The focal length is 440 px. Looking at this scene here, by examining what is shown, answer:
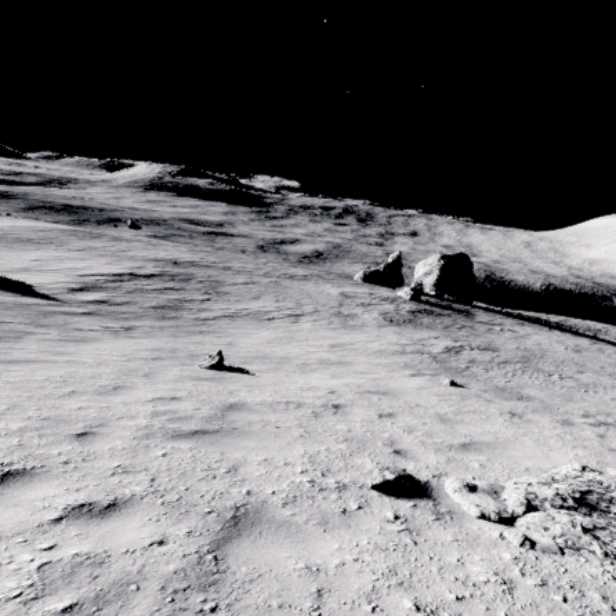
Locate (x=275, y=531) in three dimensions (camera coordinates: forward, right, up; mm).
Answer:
(3790, -248, -1817)

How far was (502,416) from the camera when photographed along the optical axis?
9582 mm

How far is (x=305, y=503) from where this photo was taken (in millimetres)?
4396

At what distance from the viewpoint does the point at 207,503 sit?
13.7ft

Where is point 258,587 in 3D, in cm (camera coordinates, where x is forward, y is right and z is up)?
(301, -30, -179)

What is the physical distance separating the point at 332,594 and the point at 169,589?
102 centimetres

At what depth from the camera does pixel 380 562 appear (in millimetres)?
3456

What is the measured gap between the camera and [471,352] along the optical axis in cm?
2069

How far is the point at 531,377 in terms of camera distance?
16271 mm

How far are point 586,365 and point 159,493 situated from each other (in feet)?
74.6

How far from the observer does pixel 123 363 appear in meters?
11.1

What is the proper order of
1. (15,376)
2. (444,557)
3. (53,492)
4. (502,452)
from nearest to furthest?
(444,557), (53,492), (502,452), (15,376)

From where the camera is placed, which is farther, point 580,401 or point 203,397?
point 580,401

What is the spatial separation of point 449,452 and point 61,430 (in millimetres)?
5247

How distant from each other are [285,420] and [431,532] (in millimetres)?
3900

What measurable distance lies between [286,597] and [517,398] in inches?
427

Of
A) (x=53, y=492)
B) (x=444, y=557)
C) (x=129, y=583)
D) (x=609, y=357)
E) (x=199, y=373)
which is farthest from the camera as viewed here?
(x=609, y=357)

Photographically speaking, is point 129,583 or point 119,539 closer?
point 129,583

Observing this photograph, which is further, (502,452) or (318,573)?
(502,452)

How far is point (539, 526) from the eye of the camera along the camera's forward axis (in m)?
4.11

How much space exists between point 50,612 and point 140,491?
5.50ft

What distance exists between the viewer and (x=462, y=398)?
11.3 meters

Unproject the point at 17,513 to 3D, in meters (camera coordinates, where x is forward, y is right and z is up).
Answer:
(3.66, -2.20, -1.55)
